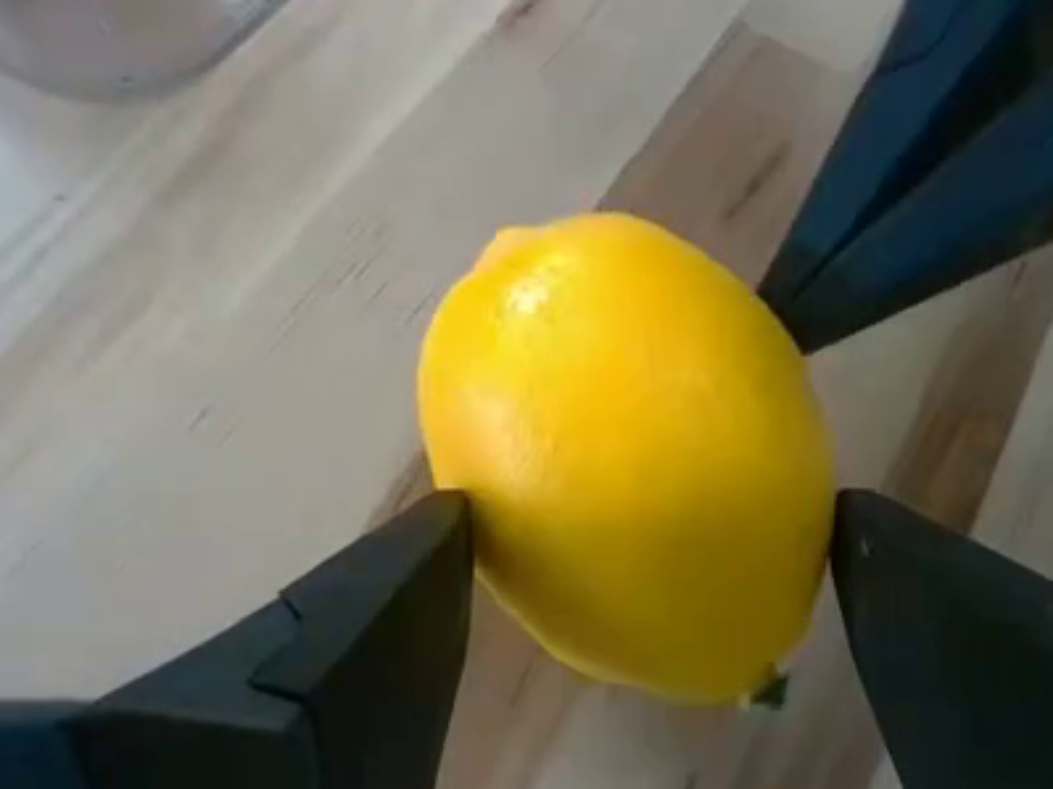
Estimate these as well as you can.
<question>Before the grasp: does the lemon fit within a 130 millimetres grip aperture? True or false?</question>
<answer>true</answer>
